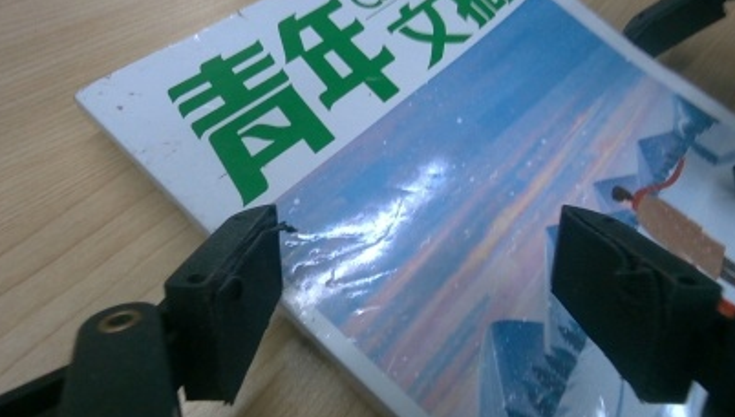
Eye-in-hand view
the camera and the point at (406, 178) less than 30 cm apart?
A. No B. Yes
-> B
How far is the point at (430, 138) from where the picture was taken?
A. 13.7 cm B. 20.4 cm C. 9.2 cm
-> A
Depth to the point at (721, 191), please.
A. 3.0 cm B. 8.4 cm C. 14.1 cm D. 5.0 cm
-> C
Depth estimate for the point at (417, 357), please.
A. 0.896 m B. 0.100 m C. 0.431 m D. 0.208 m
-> B
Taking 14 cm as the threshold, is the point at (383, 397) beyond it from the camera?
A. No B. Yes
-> A
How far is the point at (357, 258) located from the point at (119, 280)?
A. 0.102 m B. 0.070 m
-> B
